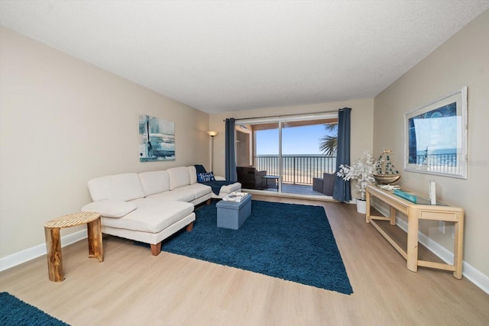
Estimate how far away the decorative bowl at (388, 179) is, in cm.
244.5
